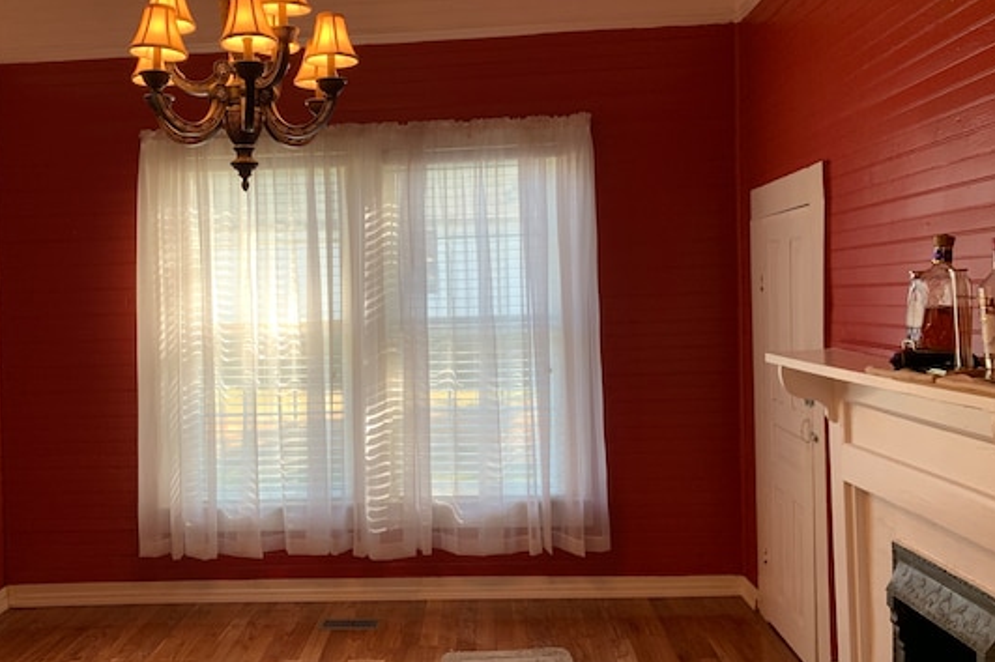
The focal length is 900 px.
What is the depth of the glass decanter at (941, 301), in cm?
219.9
